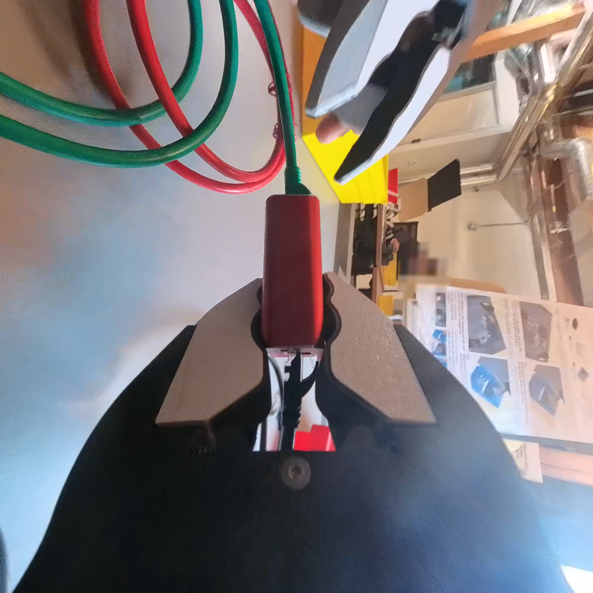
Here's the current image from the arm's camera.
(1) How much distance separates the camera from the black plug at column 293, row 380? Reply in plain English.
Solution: From the viewpoint of this photo, the black plug at column 293, row 380 is 10.4 centimetres away.
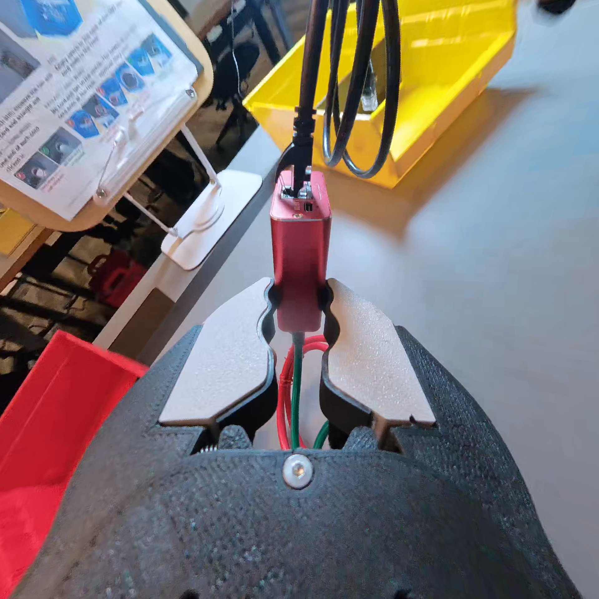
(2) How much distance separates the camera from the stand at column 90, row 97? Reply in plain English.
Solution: From the viewpoint of this photo, the stand at column 90, row 97 is 31.9 centimetres away.
